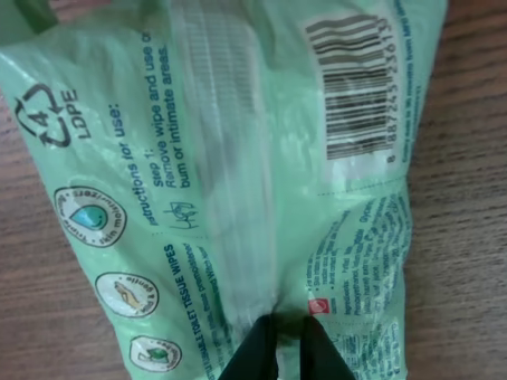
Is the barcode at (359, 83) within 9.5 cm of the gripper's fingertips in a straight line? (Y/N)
Y
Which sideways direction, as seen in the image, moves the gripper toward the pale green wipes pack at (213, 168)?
left
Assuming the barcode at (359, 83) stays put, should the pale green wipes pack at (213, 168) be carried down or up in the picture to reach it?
up
